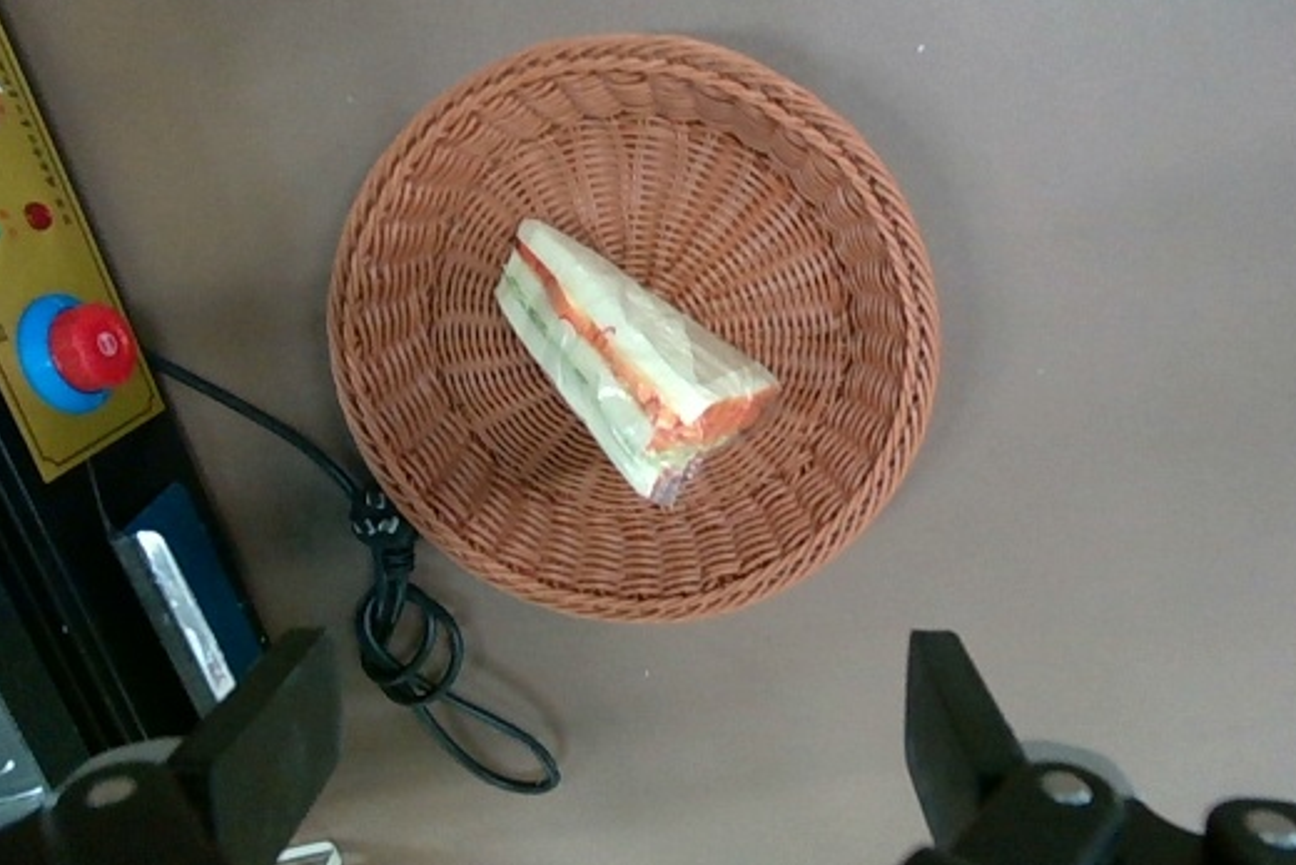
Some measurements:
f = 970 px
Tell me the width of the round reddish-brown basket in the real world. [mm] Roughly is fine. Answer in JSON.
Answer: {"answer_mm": 291}
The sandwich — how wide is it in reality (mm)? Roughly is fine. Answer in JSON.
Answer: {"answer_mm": 69}
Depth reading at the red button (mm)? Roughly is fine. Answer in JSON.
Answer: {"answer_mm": 470}
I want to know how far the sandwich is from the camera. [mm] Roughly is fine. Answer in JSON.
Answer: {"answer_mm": 415}
